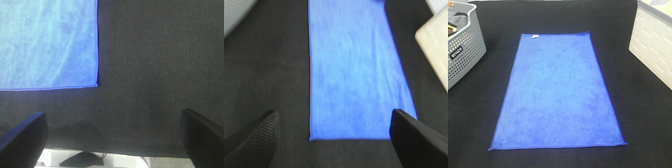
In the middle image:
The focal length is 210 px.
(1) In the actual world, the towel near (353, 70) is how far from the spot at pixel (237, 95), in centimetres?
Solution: 24.0
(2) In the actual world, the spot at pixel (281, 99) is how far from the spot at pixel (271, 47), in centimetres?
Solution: 11.2
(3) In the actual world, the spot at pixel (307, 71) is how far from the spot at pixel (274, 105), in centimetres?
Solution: 9.7
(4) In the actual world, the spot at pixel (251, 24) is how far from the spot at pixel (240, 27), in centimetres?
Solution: 2.3
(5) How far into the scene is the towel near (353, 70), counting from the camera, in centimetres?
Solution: 46.9
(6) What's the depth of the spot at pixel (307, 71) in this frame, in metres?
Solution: 0.417
